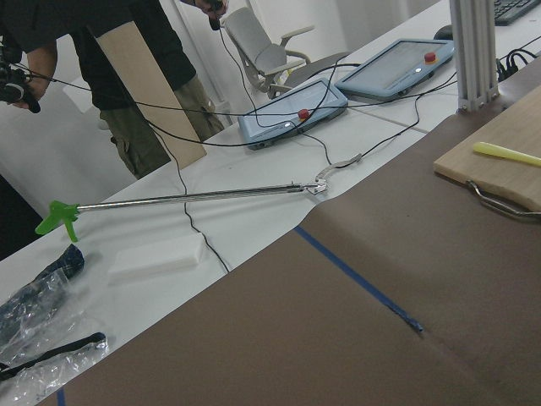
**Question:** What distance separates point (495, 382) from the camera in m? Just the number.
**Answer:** 0.353

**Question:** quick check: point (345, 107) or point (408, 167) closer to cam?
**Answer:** point (408, 167)

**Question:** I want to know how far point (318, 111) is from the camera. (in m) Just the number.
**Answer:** 1.032

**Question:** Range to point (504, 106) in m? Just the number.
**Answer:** 0.636

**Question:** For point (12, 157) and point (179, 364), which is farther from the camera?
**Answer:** point (12, 157)

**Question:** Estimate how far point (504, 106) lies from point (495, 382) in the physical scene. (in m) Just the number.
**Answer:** 0.462

